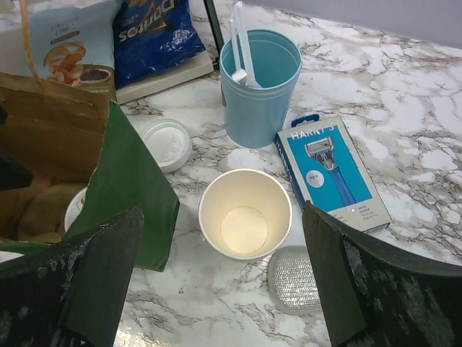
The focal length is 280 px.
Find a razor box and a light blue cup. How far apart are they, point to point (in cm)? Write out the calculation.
Razor box: pixel (325, 166), depth: about 44.7 cm
Light blue cup: pixel (255, 111), depth: about 39.1 cm
Difference across the image: about 13.6 cm
Depth difference = 44.7 - 39.1 = 5.6 cm
Straight-line distance = sqrt(difference across the image^2 + depth difference^2) = sqrt(13.6^2 + 5.6^2) = 14.7 cm
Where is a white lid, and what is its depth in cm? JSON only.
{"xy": [166, 137], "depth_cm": 47.9}
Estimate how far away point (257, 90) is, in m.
0.350
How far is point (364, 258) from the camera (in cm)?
8.1
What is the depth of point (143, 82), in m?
0.506
